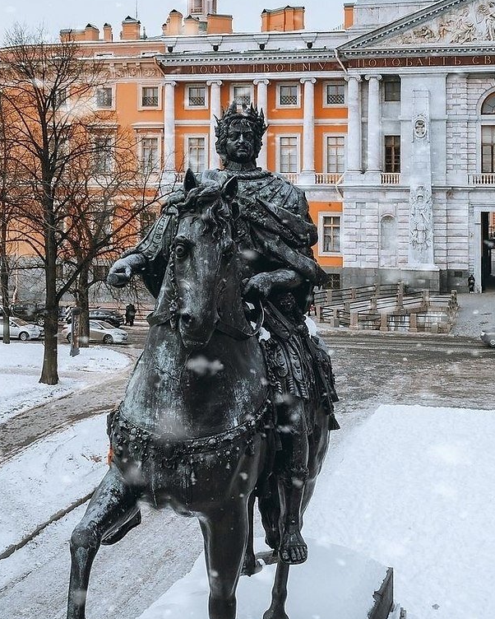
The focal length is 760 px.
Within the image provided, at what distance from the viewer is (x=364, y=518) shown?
11.0 meters

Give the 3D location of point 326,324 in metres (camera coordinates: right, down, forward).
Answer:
(4.10, 0.80, 39.66)

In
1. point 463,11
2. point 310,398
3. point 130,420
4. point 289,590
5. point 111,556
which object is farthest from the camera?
point 463,11

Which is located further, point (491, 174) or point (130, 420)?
point (491, 174)

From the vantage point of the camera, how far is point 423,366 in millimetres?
26995

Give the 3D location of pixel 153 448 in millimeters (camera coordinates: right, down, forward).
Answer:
(-539, 793, 4329)

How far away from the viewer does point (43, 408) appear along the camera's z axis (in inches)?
765

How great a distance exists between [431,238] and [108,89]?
25.4m

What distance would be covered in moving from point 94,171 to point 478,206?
1234 inches

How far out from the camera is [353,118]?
5040cm

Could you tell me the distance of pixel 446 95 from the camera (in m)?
49.2

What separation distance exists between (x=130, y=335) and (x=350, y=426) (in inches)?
829

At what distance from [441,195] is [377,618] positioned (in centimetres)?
4525

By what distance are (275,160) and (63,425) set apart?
39242 millimetres

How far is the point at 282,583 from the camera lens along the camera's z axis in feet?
19.2

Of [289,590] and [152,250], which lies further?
[289,590]

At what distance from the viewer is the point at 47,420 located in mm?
17912

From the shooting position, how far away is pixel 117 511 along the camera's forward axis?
4.41 m

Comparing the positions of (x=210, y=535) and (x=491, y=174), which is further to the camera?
(x=491, y=174)

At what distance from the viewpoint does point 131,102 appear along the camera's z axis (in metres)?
55.4

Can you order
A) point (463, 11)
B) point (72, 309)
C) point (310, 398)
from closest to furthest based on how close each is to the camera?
1. point (310, 398)
2. point (72, 309)
3. point (463, 11)

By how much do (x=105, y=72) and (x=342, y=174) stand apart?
17635 millimetres

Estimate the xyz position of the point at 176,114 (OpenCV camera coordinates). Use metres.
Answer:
(-5.05, -13.80, 54.16)
